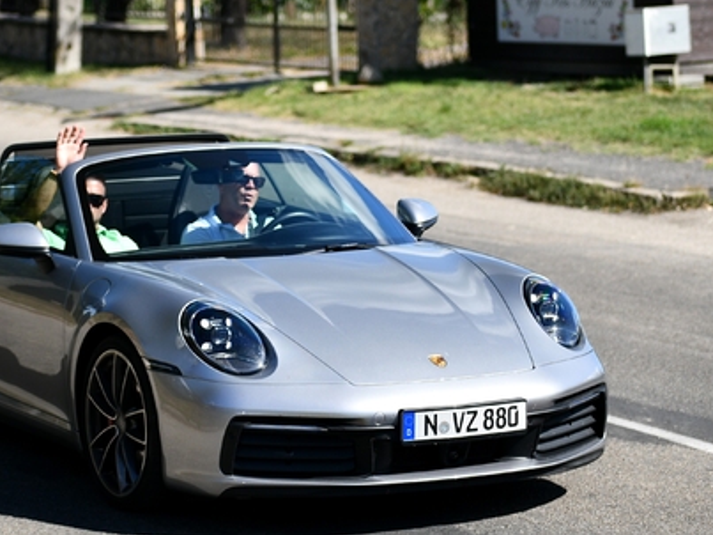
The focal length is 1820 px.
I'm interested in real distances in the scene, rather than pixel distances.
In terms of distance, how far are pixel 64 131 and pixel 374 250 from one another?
1461 millimetres

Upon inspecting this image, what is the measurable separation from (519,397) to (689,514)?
831mm

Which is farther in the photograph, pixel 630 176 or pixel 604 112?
pixel 604 112

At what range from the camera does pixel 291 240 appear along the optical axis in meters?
7.21

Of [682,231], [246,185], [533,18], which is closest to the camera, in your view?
[246,185]

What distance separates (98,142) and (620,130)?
1020cm

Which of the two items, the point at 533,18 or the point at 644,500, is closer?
the point at 644,500

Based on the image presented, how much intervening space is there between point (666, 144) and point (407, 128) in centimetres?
305

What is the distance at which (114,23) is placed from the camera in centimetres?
2824

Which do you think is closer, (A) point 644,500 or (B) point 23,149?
(A) point 644,500

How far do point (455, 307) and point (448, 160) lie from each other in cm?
1004

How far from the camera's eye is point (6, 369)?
23.8 feet

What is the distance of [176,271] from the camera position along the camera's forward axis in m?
6.68

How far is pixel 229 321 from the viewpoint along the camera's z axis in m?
6.25

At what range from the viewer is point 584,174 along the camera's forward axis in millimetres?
15520

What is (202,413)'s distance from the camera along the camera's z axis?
602cm

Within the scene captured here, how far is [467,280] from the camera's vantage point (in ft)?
22.6

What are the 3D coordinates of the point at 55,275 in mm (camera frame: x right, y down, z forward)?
(-1154, 31, 6951)

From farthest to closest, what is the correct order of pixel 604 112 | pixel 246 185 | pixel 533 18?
pixel 533 18 > pixel 604 112 > pixel 246 185

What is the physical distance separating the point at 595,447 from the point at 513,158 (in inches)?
403

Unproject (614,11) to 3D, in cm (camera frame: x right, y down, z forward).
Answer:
(323, -320, 2278)

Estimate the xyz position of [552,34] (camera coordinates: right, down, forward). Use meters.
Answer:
(2.56, -3.03, 23.67)

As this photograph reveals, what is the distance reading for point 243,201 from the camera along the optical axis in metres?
7.39
